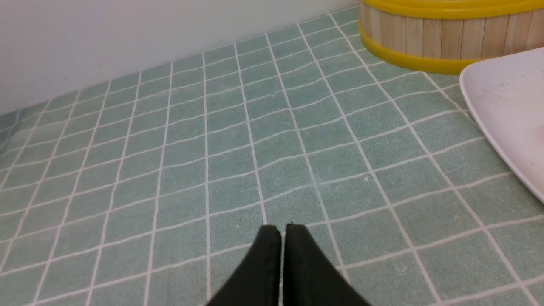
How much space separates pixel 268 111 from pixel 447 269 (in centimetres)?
23.8

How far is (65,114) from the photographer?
1.707 ft

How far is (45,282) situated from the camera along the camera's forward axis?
312mm

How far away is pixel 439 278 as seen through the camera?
238mm

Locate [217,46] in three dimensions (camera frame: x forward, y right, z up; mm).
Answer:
(561, -82, 163)

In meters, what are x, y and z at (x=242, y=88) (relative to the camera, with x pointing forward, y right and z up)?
(0.462, -0.038, 0.084)

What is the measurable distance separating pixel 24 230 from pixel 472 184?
39.4 cm

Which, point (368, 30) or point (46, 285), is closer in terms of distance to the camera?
point (46, 285)

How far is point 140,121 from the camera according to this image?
46.1 cm

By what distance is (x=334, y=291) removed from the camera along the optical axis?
0.079 meters

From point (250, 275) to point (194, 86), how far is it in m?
0.434

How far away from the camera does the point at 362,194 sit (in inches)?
11.81

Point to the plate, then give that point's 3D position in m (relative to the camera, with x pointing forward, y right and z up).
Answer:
[510,106], at (0.320, 0.196, 0.042)

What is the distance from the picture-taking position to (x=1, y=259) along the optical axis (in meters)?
0.343

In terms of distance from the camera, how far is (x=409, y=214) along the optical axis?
0.908 ft

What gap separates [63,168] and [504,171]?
426mm

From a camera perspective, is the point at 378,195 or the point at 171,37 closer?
the point at 378,195
